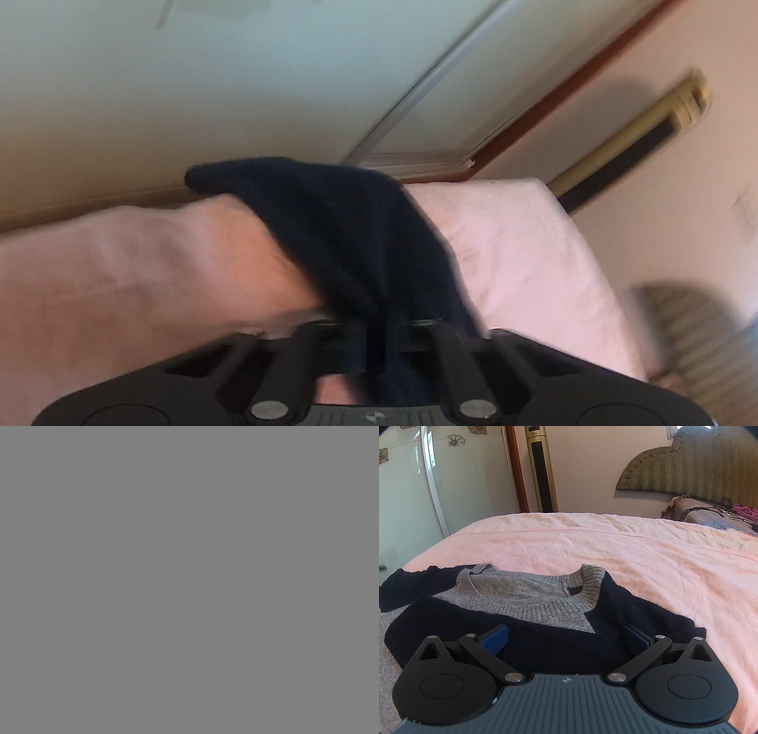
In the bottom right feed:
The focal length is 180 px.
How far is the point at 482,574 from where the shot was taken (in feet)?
0.779

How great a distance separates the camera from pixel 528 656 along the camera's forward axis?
120 mm

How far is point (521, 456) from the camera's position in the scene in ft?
3.537

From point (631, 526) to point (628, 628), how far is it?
303 mm

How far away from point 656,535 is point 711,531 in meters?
0.184

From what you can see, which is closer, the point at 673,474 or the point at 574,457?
the point at 673,474

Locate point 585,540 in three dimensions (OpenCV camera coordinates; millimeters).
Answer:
(35, -82, 318)

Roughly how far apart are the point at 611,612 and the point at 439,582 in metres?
0.265

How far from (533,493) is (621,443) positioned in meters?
0.780

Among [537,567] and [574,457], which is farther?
[574,457]

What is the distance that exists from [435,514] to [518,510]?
2.570ft

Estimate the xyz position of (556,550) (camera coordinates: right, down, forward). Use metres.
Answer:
(-0.018, -0.061, 0.303)

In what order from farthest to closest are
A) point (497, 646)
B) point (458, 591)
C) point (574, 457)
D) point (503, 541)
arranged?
point (574, 457) → point (503, 541) → point (458, 591) → point (497, 646)

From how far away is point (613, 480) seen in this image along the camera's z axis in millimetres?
991

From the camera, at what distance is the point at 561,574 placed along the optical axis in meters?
0.241

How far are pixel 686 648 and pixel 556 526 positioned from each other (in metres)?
0.379

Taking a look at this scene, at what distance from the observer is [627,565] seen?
9.33 inches

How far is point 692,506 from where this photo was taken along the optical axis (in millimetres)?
649

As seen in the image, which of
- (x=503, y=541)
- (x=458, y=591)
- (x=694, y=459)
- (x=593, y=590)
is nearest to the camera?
(x=593, y=590)

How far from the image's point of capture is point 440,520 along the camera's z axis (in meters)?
0.673

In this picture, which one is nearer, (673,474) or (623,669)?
(623,669)

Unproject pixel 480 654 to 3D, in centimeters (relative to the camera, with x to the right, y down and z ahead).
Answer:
(-4.0, 3.2, 7.1)

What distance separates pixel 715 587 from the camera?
0.561 ft
